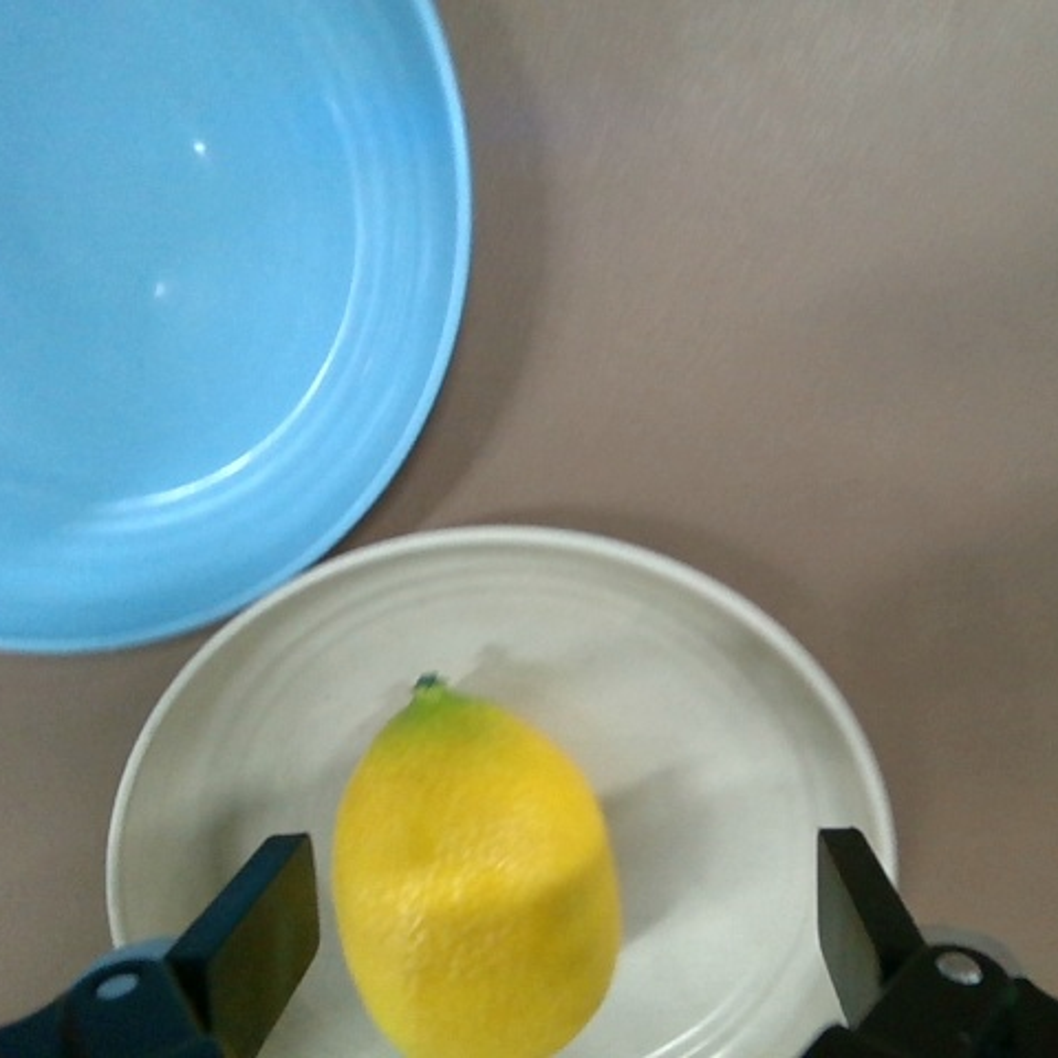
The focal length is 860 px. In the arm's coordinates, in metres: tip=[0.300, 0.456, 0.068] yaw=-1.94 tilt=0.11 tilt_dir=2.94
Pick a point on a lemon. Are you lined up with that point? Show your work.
Lemon: at (474, 887)
Spot straight below the gripper: (576, 716)
Offset right in the picture ~ -0.020 m
Offset up in the picture ~ -0.015 m
Picture right, in the arm's axes = (cos(yaw), sin(yaw)) = (cos(-1.94), sin(-1.94)) = (-0.361, -0.933)
Picture up, in the arm's axes = (-sin(yaw), cos(yaw)) = (0.933, -0.361)
Move = offset right * picture right + offset up * picture up = -0.020 * (-0.361, -0.933) + (-0.015) * (0.933, -0.361) = (-0.007, 0.024) m
New position = tip + move = (0.300, 0.456) + (-0.007, 0.024) = (0.293, 0.480) m
Length of the move = sqrt((-0.007)**2 + 0.024**2) = 0.025 m
Lined up (within 0.02 m)? 0.025 >= 0.02, so no
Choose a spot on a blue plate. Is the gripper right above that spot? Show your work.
Blue plate: at (106, 408)
Spot straight below the gripper: (576, 716)
Offset right in the picture ~ -0.113 m
Offset up in the picture ~ 0.079 m
Picture right, in the arm's axes = (cos(yaw), sin(yaw)) = (cos(-1.94), sin(-1.94)) = (-0.361, -0.933)
Picture up, in the arm's axes = (-sin(yaw), cos(yaw)) = (0.933, -0.361)
Move = offset right * picture right + offset up * picture up = -0.113 * (-0.361, -0.933) + 0.079 * (0.933, -0.361) = (0.115, 0.077) m
New position = tip + move = (0.300, 0.456) + (0.115, 0.077) = (0.415, 0.533) m
Length of the move = sqrt(0.115**2 + 0.077**2) = 0.138 m
Lined up (within 0.02 m)? 0.138 >= 0.02, so no
